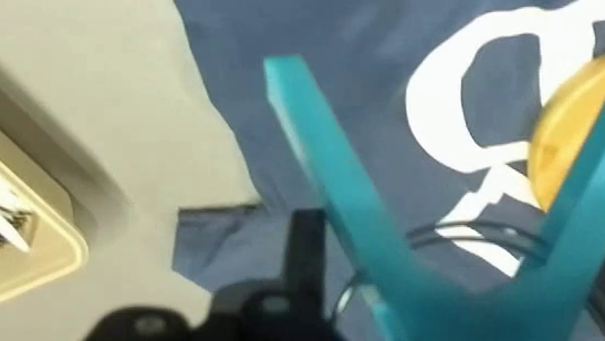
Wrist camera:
- how far is the spot at 100,94 from the spot at 299,43 in real life
- 13.4 centimeters.
- how far is the spot at 374,7 from the spot at 55,111 in real life
- 21.6 centimeters.
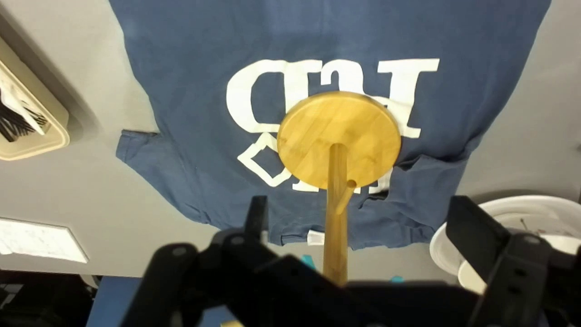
- how far is the spot at 310,221 from the spot at 524,222 in real life
- 31.3 centimeters.
- how far is the spot at 120,130 from the spot at 282,161 in real life
- 24.5 centimeters.
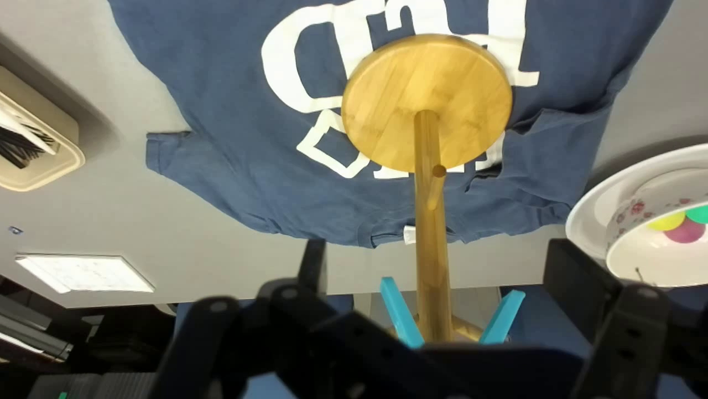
- how far is the spot at 19,79 from the spot at 96,382 in real life
- 219.4 centimeters.
- how far is the spot at 191,76 from the spot at 668,368 in real life
- 41.3 centimeters.
